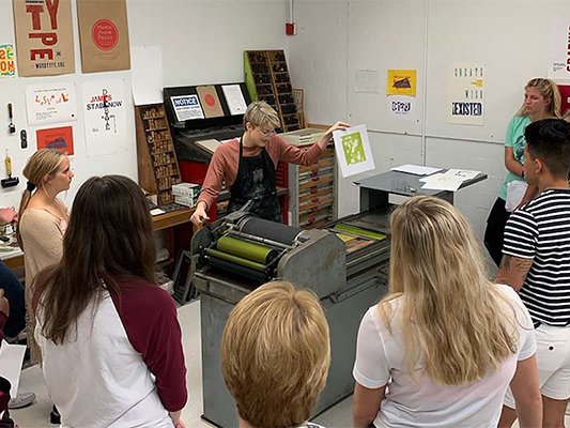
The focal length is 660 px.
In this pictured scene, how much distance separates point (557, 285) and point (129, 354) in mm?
1576

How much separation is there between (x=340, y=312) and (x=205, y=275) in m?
0.76

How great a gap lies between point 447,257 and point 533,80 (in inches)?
135

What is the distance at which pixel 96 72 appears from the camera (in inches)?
195

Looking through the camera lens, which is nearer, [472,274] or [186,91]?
[472,274]

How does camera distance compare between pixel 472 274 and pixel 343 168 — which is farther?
pixel 343 168

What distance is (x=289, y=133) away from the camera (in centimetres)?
605

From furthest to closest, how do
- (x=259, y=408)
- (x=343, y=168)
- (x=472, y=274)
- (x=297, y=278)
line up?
(x=343, y=168), (x=297, y=278), (x=472, y=274), (x=259, y=408)

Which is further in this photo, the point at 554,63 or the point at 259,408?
the point at 554,63

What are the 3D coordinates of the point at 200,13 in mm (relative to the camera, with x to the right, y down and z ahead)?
(-723, -1716, 5645)

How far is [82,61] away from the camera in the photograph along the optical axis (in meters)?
4.83

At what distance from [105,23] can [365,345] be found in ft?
12.9

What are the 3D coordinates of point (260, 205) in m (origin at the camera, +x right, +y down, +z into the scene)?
(-0.16, -0.05, 4.20)

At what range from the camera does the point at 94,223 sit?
1872 millimetres

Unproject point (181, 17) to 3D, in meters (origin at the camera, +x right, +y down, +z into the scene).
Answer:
(-0.86, -1.64, 5.50)

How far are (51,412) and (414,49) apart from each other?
3.95 metres

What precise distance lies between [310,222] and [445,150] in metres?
1.42

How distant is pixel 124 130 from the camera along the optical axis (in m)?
5.21

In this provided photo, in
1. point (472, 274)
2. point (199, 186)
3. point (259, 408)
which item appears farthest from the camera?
point (199, 186)

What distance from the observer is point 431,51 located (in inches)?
216

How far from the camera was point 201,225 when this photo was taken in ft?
12.2

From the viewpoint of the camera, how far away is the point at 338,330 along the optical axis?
350 cm

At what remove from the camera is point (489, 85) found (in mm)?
5213
